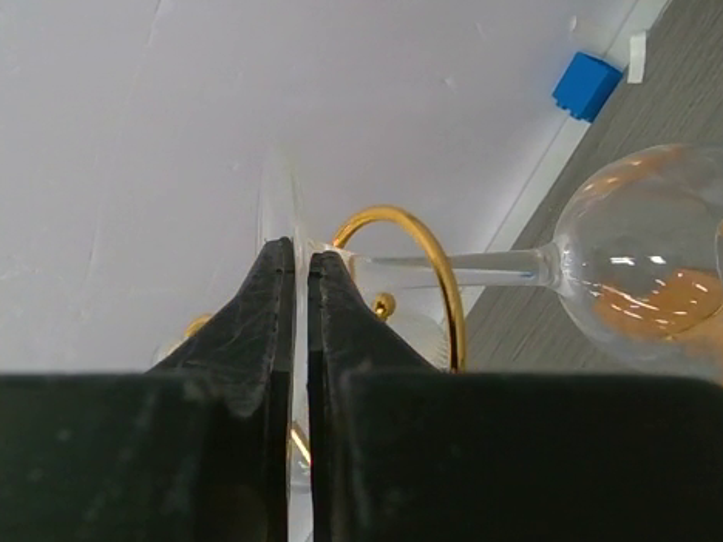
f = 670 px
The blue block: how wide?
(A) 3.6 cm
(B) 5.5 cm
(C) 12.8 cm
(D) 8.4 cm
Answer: (A)
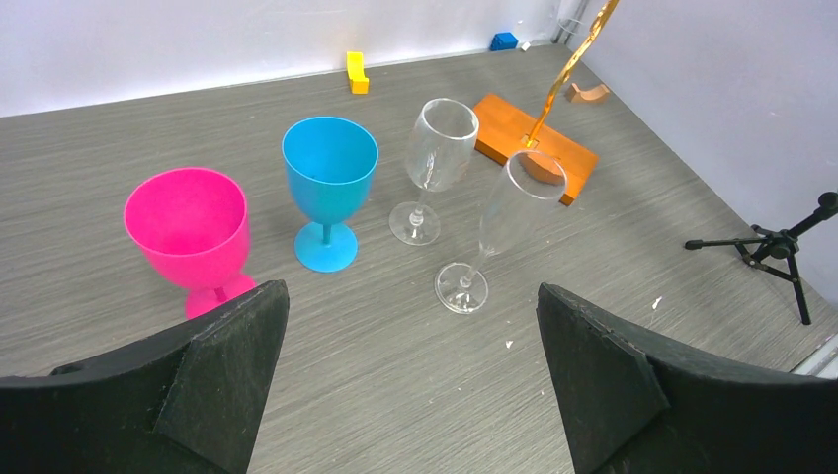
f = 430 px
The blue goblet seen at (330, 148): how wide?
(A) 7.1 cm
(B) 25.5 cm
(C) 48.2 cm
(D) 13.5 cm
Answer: (A)
